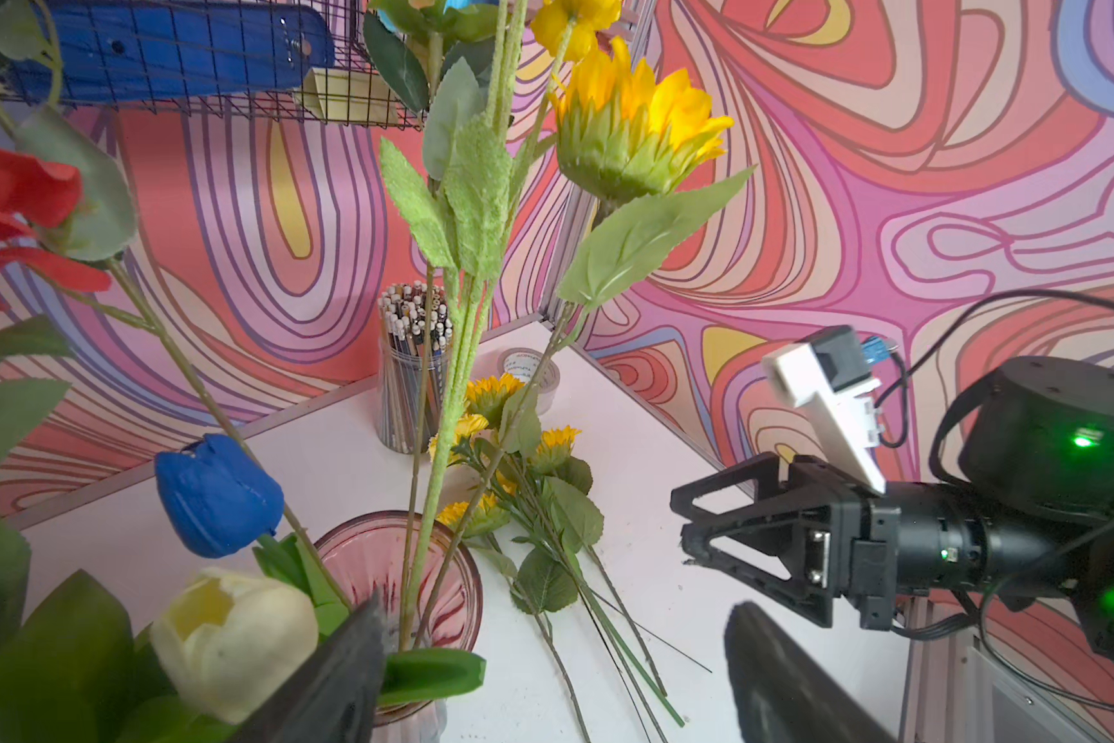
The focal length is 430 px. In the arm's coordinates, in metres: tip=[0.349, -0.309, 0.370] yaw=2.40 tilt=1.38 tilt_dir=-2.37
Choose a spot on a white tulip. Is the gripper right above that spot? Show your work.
White tulip: pixel (233, 635)
Where the gripper would land: below the picture
Offset right in the picture ≈ -0.074 m
Offset up in the picture ≈ 0.005 m
Picture right, in the arm's axes = (cos(yaw), sin(yaw)) = (cos(2.40), sin(2.40)) = (-0.737, 0.675)
Picture up, in the arm's axes = (-sin(yaw), cos(yaw)) = (-0.675, -0.737)
Move = offset right · picture right + offset up · picture up = -0.074 · (-0.737, 0.675) + 0.005 · (-0.675, -0.737) = (0.051, -0.054) m
Target = tip + move = (0.349, -0.309) + (0.051, -0.054) = (0.400, -0.363) m
Length of the move = √(0.051² + (-0.054)²) = 0.074 m
Lined up (within 0.02 m)? 0.074 ≥ 0.02, so no
